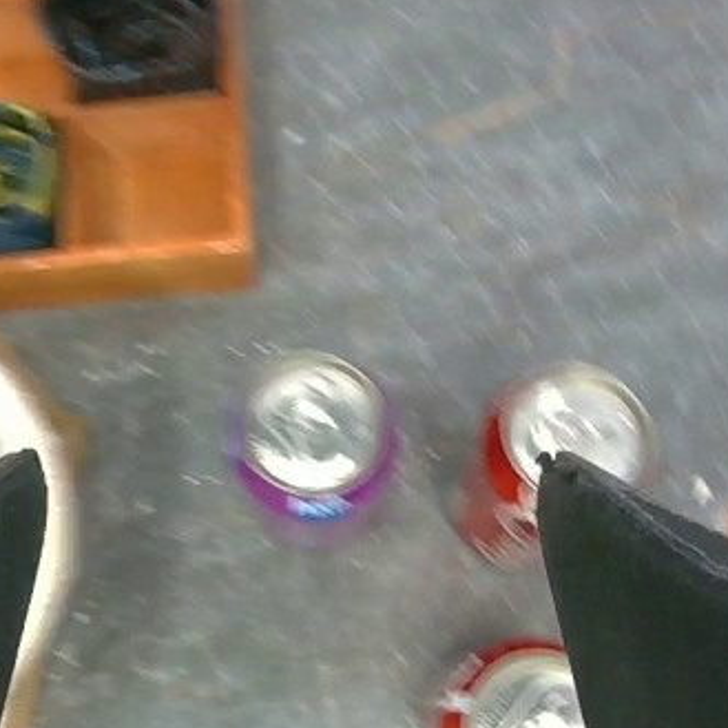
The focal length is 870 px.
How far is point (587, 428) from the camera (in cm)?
31.4
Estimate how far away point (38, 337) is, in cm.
45.5
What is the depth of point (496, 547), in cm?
37.6
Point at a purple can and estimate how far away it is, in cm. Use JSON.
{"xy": [310, 443], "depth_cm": 31.6}
